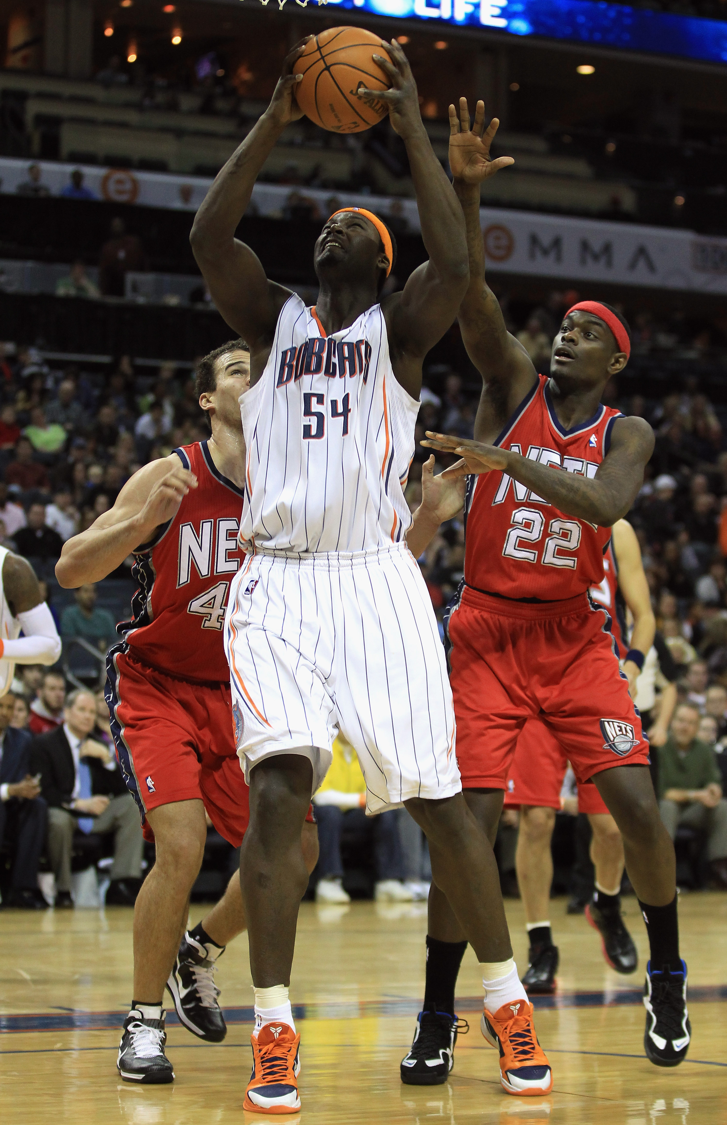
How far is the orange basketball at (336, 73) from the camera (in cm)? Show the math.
Endpoints: (343, 26), (343, 133)
Actual span ≈ 28.5 cm
Apparent span = 133 - 26 = 107 px
Focal length ≈ 1380 px
Distance from the camera = focal length · actual span / apparent span = 1380 · 28.5 / 107 = 367.6 cm
